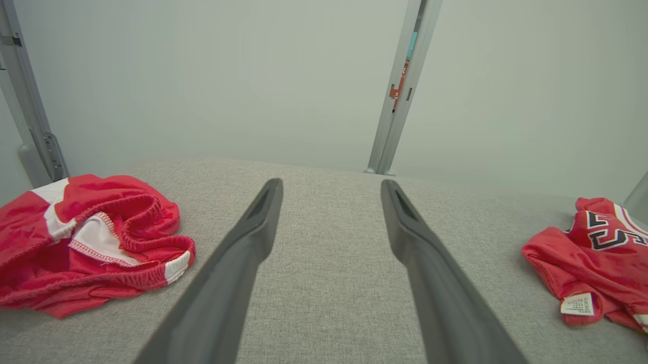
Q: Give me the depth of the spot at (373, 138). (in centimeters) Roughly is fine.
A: 73 cm
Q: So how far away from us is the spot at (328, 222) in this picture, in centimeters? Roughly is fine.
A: 31 cm
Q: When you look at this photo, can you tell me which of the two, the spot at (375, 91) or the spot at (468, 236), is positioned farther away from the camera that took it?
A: the spot at (375, 91)
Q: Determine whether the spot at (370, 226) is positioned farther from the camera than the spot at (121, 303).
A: yes
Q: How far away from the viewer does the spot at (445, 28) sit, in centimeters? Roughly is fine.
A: 60 cm
